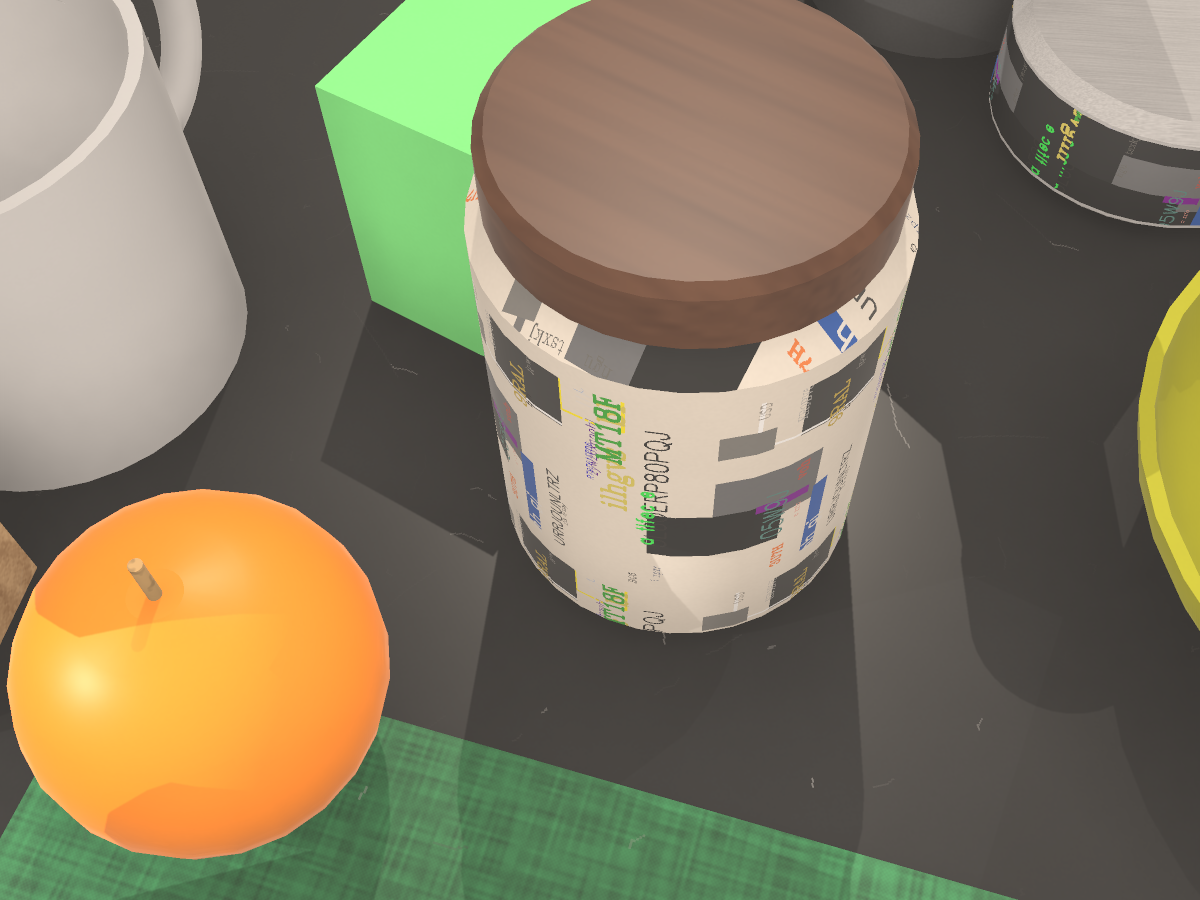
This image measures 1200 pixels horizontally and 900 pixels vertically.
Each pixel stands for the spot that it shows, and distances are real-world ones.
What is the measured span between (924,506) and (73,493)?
0.193 meters

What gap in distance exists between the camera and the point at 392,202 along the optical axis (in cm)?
28.7

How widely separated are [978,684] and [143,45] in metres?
0.211

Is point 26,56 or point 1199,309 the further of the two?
point 26,56

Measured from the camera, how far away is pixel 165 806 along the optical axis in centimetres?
21.2

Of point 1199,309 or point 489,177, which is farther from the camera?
point 1199,309

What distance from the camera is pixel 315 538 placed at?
235 millimetres

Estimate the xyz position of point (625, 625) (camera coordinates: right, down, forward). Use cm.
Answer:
(0.5, 3.7, 27.7)

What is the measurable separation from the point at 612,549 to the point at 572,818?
0.179 ft

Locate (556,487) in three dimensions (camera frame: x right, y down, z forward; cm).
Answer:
(-0.8, 0.7, 23.8)

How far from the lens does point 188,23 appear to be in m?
0.326

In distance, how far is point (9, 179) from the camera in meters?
0.330

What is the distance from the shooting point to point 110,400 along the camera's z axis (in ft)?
0.931

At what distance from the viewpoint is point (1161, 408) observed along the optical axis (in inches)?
10.58

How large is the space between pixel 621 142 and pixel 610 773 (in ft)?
0.415

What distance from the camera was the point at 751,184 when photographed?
194 mm

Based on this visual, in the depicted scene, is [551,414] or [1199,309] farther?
[1199,309]

